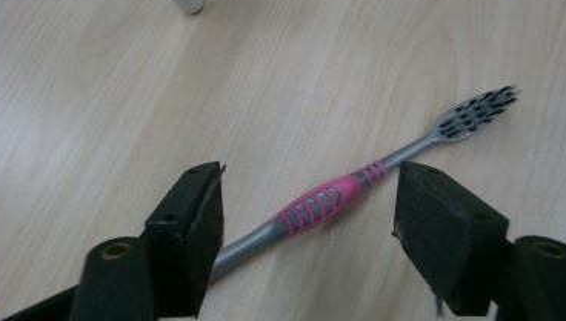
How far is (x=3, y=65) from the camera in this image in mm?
221

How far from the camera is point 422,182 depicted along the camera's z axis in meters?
0.087

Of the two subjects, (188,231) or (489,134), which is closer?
(188,231)

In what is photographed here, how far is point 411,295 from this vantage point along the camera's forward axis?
12.3 cm

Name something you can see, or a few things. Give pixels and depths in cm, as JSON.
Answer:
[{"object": "pink toothbrush", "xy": [342, 197], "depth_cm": 13.4}]

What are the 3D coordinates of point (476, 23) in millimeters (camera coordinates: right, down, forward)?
(90, -64, 154)

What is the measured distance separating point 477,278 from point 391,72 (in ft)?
0.356

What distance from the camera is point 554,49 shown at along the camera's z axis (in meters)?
0.142

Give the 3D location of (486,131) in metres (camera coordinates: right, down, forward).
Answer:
(0.084, -0.012, 0.137)

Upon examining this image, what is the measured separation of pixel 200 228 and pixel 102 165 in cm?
12.4

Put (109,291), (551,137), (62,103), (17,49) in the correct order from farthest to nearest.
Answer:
(17,49), (62,103), (551,137), (109,291)

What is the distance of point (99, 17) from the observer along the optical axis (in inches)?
8.50

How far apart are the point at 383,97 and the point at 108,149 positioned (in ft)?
0.470

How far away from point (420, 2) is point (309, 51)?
59 millimetres

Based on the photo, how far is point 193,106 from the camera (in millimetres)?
174

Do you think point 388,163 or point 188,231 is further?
point 388,163

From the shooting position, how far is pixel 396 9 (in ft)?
0.546

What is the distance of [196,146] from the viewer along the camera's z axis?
0.166 metres
